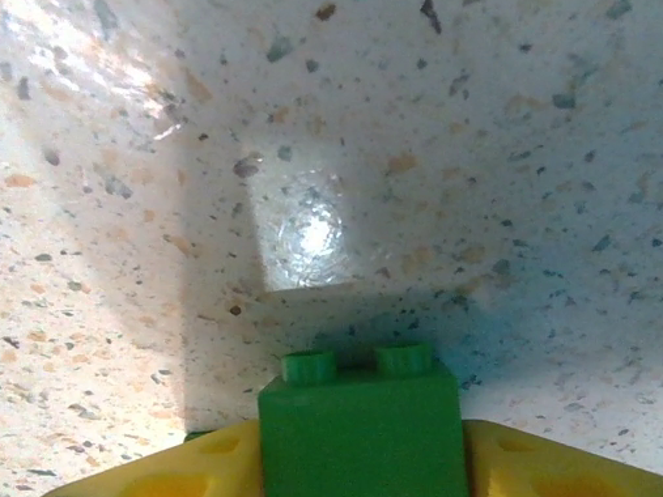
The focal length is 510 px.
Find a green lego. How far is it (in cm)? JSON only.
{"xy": [364, 445], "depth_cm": 8.0}
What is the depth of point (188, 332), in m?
0.089
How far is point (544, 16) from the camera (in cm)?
5.9
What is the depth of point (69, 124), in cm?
6.5
